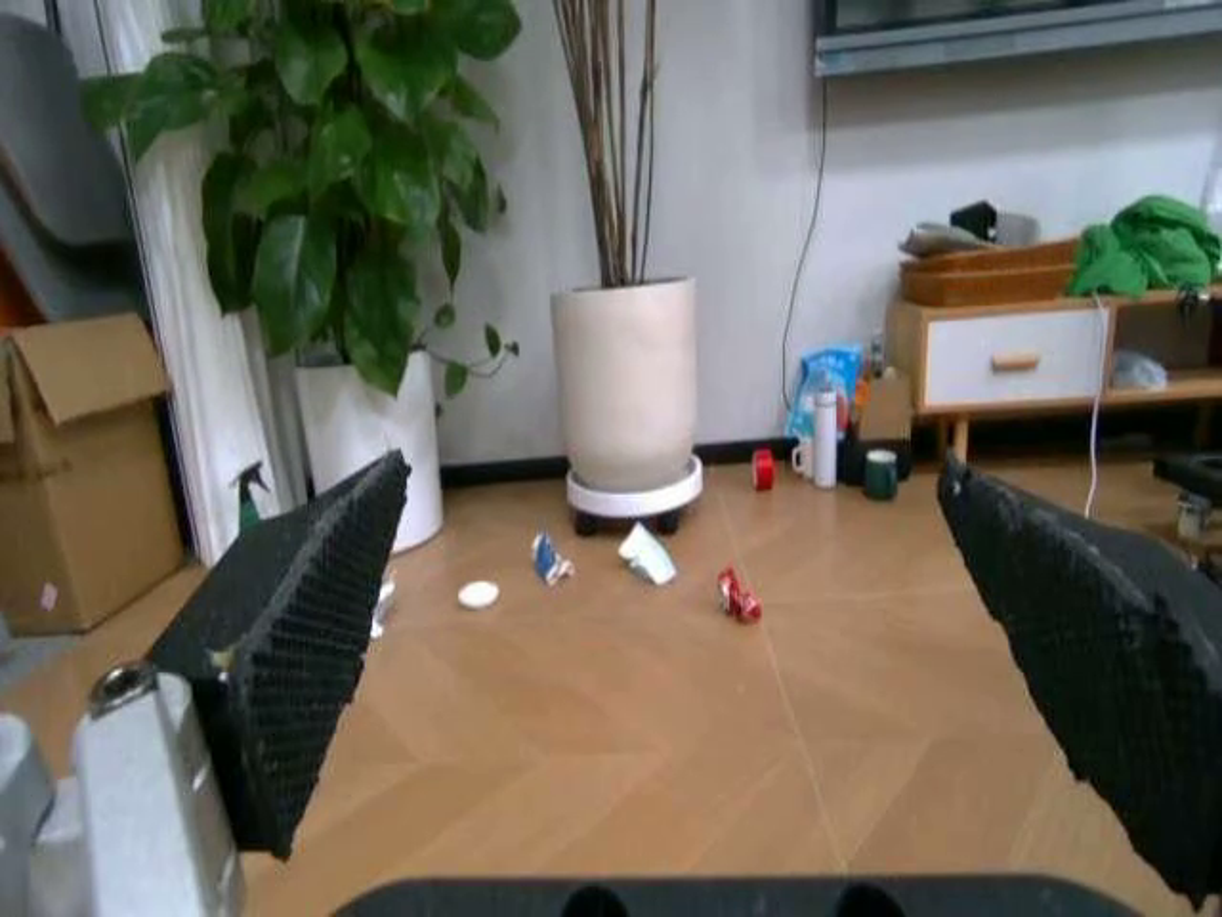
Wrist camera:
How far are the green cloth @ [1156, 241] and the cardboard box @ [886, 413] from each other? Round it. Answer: About 31 in.
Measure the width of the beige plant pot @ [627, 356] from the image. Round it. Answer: About 14 in.
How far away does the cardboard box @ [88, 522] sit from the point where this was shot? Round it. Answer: About 58 in.
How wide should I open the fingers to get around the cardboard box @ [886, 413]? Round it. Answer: About 5 in.
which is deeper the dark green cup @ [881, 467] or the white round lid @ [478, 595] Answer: The dark green cup.
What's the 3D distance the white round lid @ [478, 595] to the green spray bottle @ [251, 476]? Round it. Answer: About 28 in.
